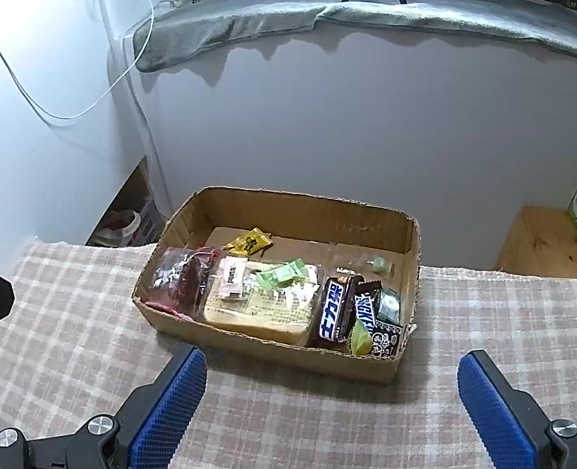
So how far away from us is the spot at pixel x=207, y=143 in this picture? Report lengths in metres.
roughly 0.827 m
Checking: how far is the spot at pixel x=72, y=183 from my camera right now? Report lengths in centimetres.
roughly 62.5 cm
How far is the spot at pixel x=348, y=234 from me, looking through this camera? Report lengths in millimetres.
roughly 402 mm
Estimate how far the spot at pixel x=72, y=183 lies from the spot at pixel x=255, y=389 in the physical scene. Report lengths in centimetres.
roughly 56.4 cm
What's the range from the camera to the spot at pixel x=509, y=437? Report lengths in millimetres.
roughly 66 mm
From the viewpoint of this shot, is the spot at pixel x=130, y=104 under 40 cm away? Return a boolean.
false
